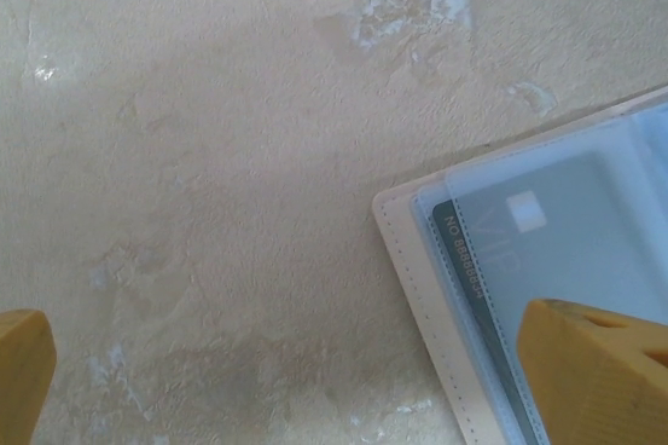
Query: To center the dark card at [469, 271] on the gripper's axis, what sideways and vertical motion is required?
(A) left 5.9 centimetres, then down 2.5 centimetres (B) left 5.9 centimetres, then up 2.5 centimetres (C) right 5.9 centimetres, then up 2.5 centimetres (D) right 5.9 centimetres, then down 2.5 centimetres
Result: (D) right 5.9 centimetres, then down 2.5 centimetres
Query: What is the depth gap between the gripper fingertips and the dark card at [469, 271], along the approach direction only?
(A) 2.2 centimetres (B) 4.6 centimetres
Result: (B) 4.6 centimetres
